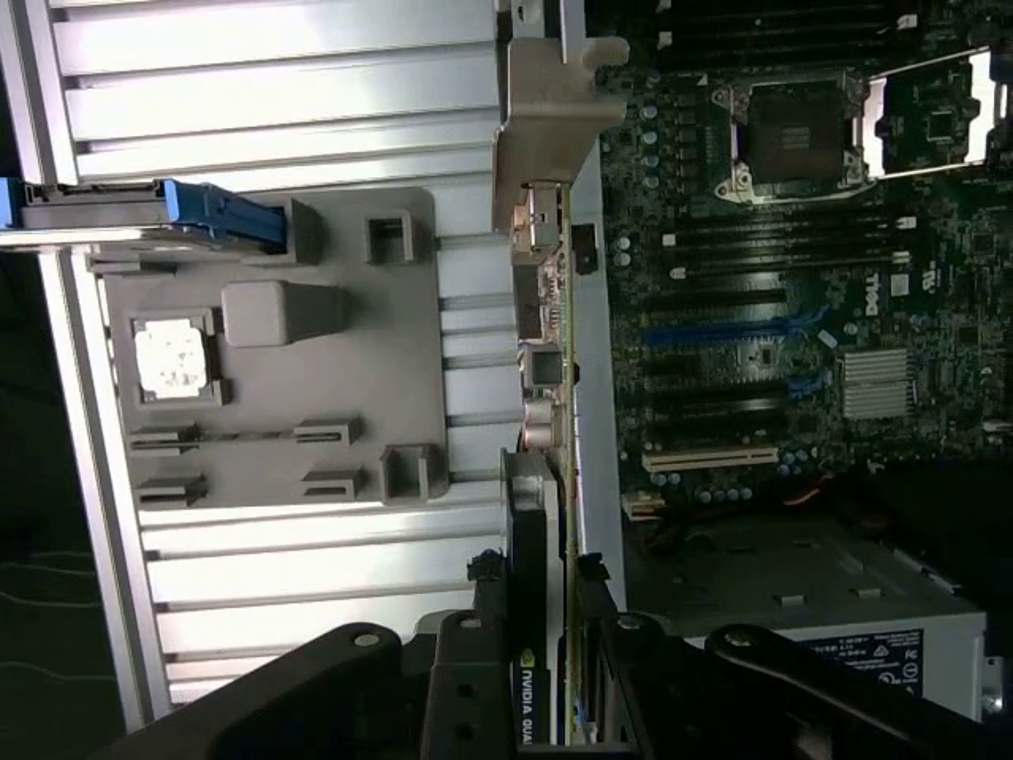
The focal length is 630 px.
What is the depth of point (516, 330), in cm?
41.8
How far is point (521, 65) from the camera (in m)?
0.123
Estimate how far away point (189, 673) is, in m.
0.456
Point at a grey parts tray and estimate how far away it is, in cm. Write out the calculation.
Position in the image: (318, 372)
Edges: (114, 359), (438, 341)
Apparent span = sqrt((438 - 114)**2 + (359 - 341)**2) = 324 px
True span ~ 21.6 cm
Distance = focal length * true span / apparent span = 630 * 21.6 / 324 = 42.0 cm
